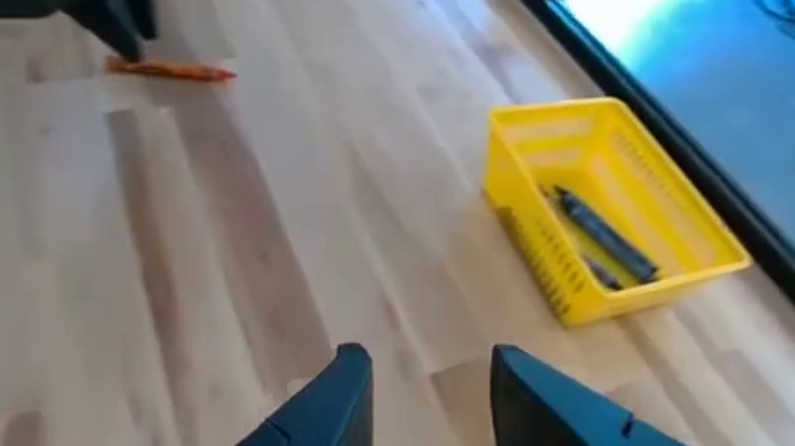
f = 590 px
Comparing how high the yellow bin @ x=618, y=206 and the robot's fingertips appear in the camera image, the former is higher.
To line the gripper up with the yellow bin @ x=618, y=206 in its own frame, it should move 0.157 metres right and 0.051 metres down.
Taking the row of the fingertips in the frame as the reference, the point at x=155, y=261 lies above it.
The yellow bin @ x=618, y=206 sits 0.356 metres from the gripper's fingertips.
